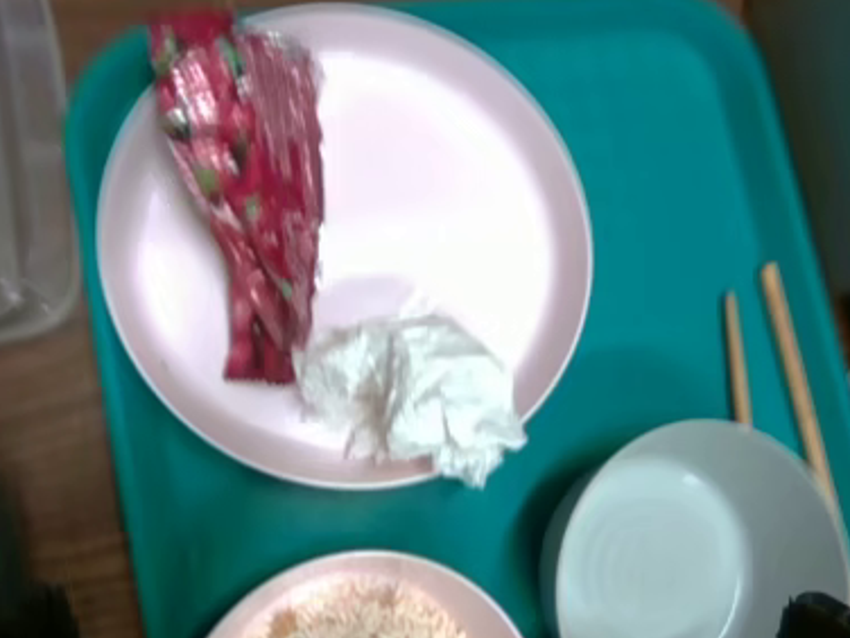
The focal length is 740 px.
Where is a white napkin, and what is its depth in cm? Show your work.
Position in the image: (405, 383)
Opposite edges: (298, 362), (515, 414)
Span in pixels = sqrt((515 - 298)**2 + (414 - 362)**2) = 223 px
Actual span ~ 8.0 cm
Depth = focal length * actual span / span in pixels = 740 * 8.0 / 223 = 26.5 cm
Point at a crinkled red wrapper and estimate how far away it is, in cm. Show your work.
Position in the image: (233, 73)
Opposite edges: (227, 11), (266, 380)
Span in pixels = sqrt((266 - 227)**2 + (380 - 11)**2) = 371 px
Actual span ~ 13.2 cm
Depth = focal length * actual span / span in pixels = 740 * 13.2 / 371 = 26.3 cm
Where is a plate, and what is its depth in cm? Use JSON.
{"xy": [455, 231], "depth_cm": 30.2}
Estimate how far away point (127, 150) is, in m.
0.263
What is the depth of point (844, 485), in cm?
32.5
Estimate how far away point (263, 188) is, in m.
0.264
